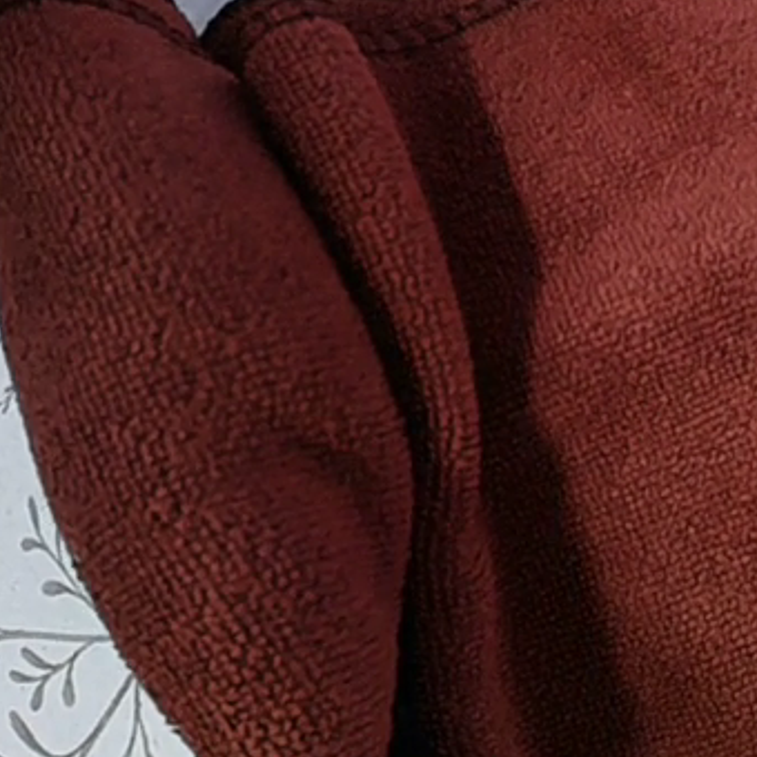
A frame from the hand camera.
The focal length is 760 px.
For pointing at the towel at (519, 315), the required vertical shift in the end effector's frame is up.
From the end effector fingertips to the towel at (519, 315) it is 6 centimeters.
